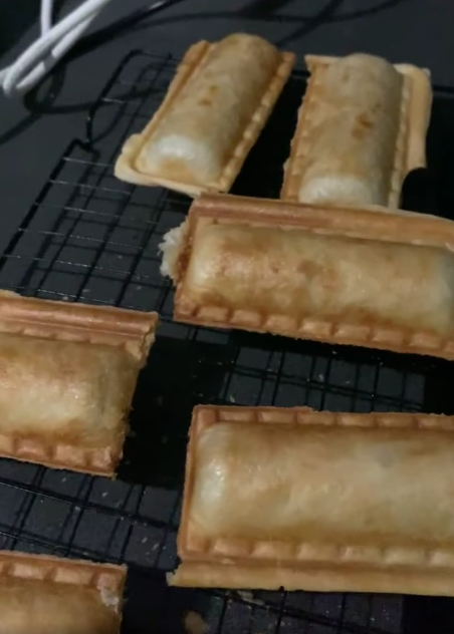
Input: Jaw opening for the pale pastry roll located at (208, 115)? Roughly is fine. Tell me briefly.
Output: Close to 2 inches.
Input: The pale pastry roll located at (208, 115) is how far from the camera? Roughly is fine. Tell me briefly.
Output: I'd estimate 25 inches.
